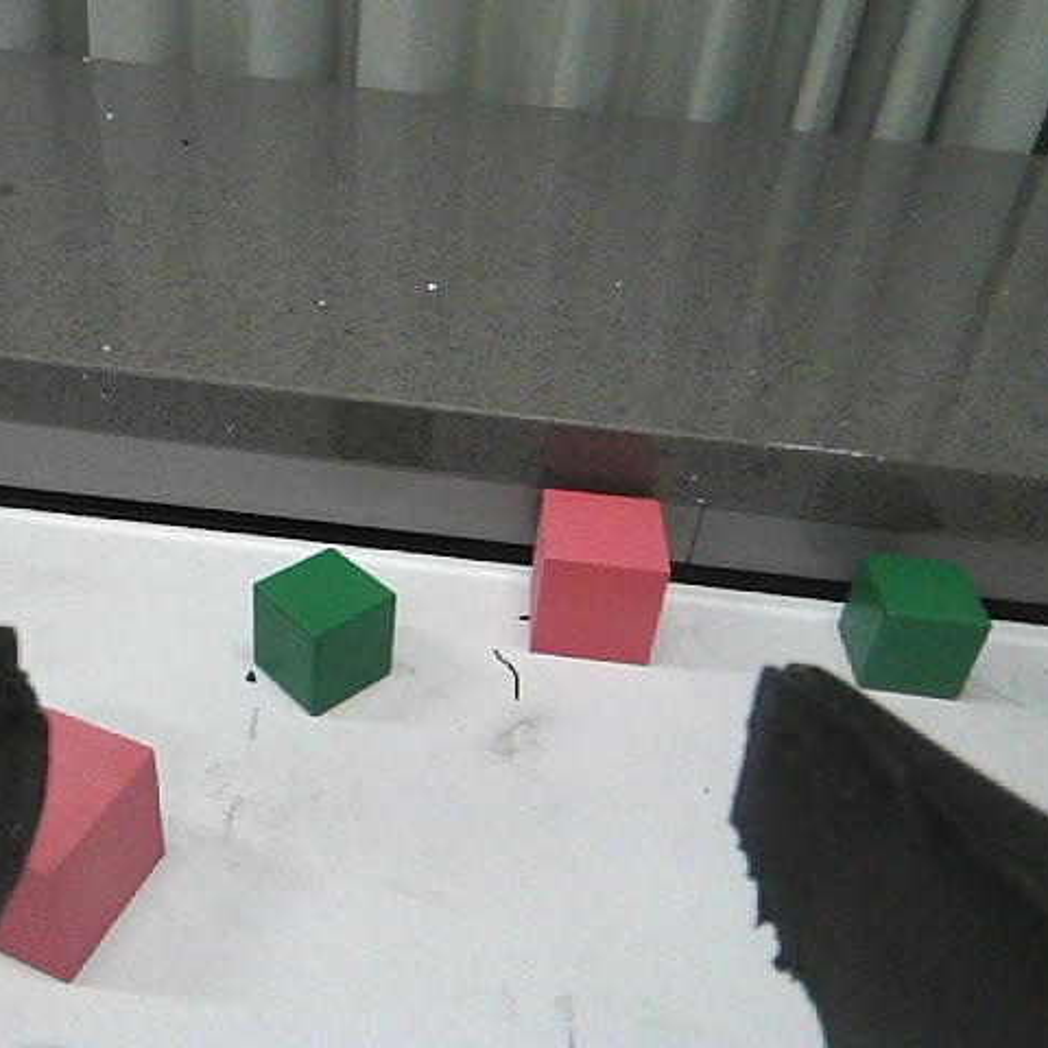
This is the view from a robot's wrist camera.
[request] Width of the pink cube at (x=601, y=568) please.
[reply] 63 mm.
[request] How much distance lies between the pink cube at (x=601, y=568) and the green cube at (x=324, y=616), point to point?
[reply] 132 mm.
[request] gripper aperture needed for the green cube at (x=324, y=616)?
[reply] 72 mm.
[request] How far away does the dark ledge at (x=835, y=343) sit from the point where this was shot?
[reply] 641 mm.
[request] How far away does the green cube at (x=324, y=616) sit from the point where this was shot?
[reply] 477 mm.
